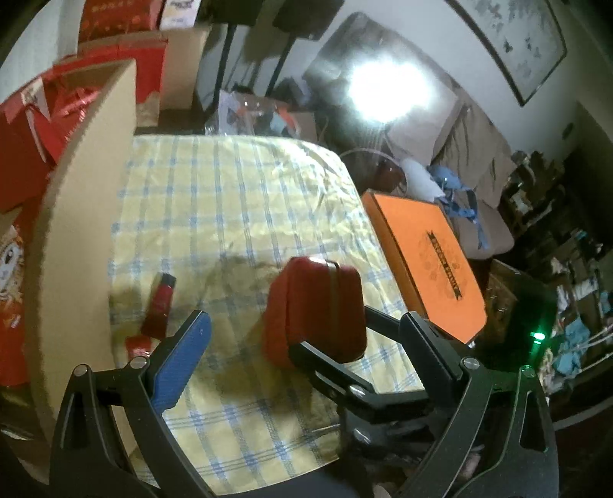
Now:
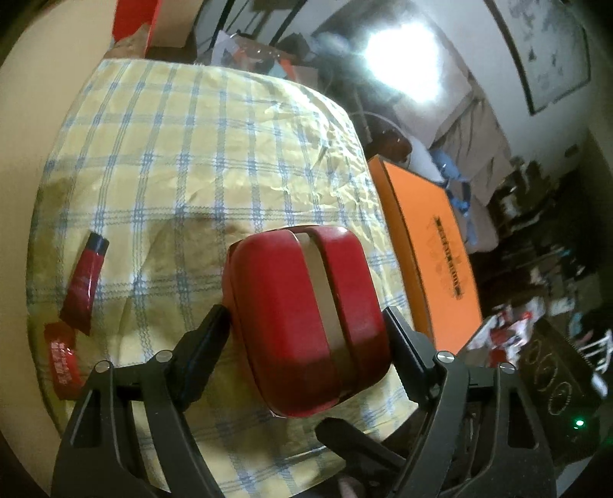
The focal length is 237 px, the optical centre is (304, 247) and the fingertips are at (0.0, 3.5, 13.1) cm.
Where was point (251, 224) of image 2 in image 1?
[273, 260]
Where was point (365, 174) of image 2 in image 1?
[358, 209]
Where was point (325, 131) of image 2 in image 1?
[322, 179]
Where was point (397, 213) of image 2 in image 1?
[388, 235]
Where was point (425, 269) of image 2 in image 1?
[419, 277]
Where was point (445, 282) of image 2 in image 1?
[441, 286]
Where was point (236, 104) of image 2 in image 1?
[249, 170]
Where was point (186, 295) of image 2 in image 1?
[234, 311]
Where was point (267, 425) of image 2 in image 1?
[295, 402]
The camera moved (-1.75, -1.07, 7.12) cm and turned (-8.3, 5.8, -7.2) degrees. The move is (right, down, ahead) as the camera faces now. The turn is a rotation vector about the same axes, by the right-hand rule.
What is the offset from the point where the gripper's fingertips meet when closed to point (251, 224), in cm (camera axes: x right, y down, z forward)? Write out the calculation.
Same point in image 1: (273, 260)
Lens distortion: small
Without the rotation = (273, 260) rotated by (8.3, -5.8, 7.2) degrees = (249, 220)
Shift in y = 220 - 224 = -4 px, too small to triangulate
Depth by eye: about 17.0 cm
Right of the camera = (x - centre x) * depth / focal length = (251 - 304) * 17.0 / 237 = -3.8 cm
Down from the camera = (y - centre y) * depth / focal length = (224 - 247) * 17.0 / 237 = -1.6 cm
From the fingertips = (right, down, depth) - fingertips = (-3.8, -1.6, 17.0) - (0.0, 3.5, 13.1) = (-3.8, -5.1, 3.9) cm
If I closed now, would that point be between the fingertips? no
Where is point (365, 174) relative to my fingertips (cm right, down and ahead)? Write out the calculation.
Same point in image 1: (358, 209)
Lens distortion: small
Without the rotation = (358, 209) rotated by (8.3, -5.8, 7.2) degrees = (341, 180)
Shift in x = 341 - 365 = -24 px
Pixels from centre = 341 - 304 = 37 px
Depth = (focal length * move right - pixels from centre * move ahead) / shift = (237 * (-1.75) - 37 * 7.12) / (-24) = (-414.75 - 263.44) / (-24) = -678.19 / (-24) = 28.3 cm
Right of the camera: about 7.7 cm
Down from the camera: about -9.2 cm
From the fingertips = (right, down, depth) - fingertips = (7.7, -9.2, 28.3) - (0.0, 3.5, 13.1) = (7.7, -12.7, 15.2) cm
If I closed now, would that point be between the fingertips? no
